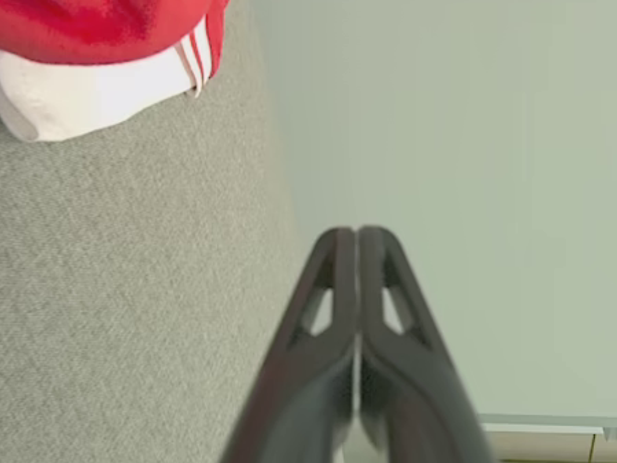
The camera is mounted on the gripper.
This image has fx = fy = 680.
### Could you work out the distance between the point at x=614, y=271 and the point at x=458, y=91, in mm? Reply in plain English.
The Euclidean distance from the point at x=614, y=271 to the point at x=458, y=91 measures 321 millimeters.

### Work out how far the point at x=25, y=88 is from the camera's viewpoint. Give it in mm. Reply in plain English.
From the lens, the point at x=25, y=88 is about 183 millimeters away.

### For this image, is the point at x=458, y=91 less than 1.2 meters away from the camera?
Yep

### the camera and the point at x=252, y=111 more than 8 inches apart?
Yep

